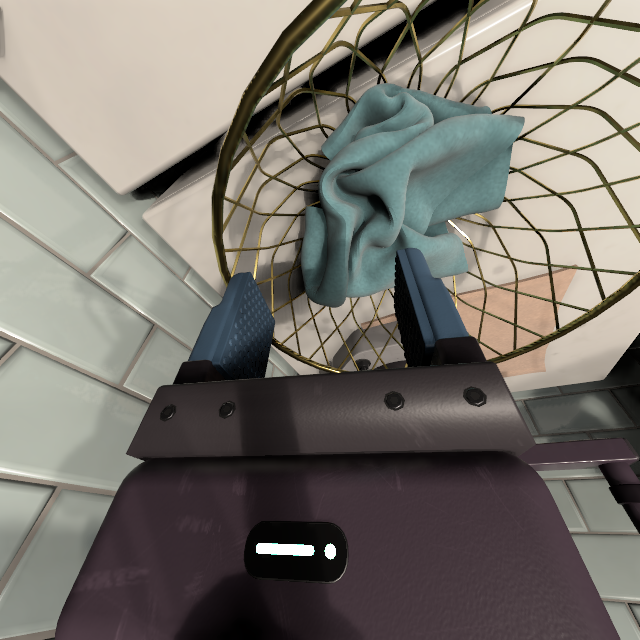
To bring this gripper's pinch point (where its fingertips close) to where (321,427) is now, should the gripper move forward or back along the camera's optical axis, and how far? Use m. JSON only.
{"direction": "back", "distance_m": 0.071}

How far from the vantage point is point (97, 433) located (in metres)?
0.212

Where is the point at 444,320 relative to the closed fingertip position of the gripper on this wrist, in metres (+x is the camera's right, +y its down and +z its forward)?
(0.036, 0.015, -0.050)

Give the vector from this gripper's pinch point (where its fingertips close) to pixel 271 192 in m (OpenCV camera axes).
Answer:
(-0.051, -0.109, 0.116)

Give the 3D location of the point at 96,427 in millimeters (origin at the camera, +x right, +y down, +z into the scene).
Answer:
(-187, 90, 212)

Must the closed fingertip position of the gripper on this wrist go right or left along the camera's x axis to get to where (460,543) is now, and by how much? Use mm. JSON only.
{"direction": "right", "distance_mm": 20}

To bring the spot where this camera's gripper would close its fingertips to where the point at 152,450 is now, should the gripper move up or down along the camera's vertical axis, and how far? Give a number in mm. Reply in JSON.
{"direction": "down", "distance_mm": 48}

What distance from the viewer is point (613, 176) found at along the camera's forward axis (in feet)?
0.744

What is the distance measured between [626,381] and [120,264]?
0.891 metres

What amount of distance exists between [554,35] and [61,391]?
16.97 inches

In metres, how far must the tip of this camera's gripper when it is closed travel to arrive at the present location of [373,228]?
0.090

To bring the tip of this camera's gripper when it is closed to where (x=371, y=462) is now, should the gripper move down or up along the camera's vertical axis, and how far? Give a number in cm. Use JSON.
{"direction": "down", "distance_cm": 4.5}

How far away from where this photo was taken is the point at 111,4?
6.38 inches

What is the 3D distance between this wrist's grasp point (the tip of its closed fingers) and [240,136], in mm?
76

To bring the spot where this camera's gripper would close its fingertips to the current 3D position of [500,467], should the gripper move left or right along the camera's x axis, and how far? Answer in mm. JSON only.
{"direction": "right", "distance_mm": 31}

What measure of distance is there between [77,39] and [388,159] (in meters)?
0.229

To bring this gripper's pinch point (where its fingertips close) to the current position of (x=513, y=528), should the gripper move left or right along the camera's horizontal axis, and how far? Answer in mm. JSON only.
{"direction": "right", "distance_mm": 28}

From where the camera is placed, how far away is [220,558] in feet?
0.154

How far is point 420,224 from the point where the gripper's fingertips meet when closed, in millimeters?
135

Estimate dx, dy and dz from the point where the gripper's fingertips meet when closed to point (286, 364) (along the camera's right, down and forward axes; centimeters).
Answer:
(-7.4, 10.9, 40.3)
